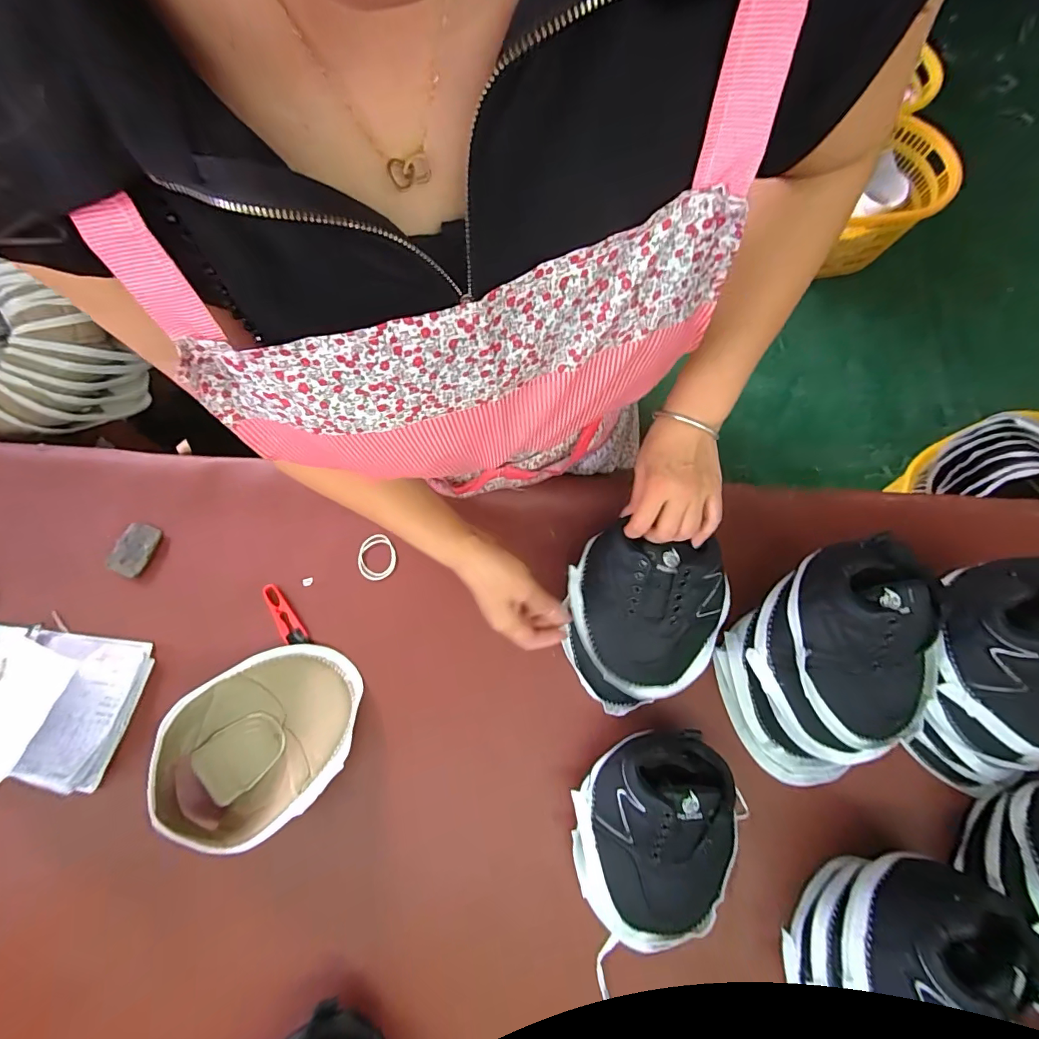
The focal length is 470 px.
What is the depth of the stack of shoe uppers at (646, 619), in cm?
51.6
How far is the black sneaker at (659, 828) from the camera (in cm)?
47.9
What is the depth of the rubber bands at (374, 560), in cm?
61.5
